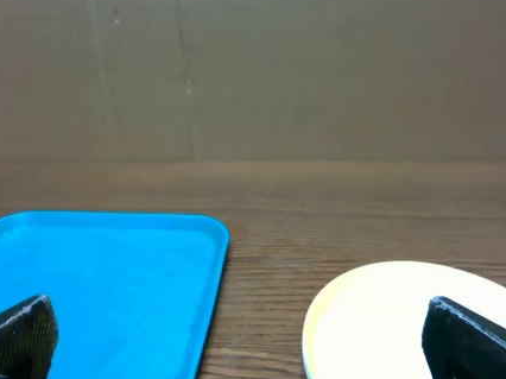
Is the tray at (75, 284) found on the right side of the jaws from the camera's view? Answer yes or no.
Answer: no
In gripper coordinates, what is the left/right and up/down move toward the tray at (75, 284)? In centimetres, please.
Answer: left 16.2 centimetres, down 18.4 centimetres
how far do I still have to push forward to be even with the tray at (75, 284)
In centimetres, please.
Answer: about 22.7 centimetres
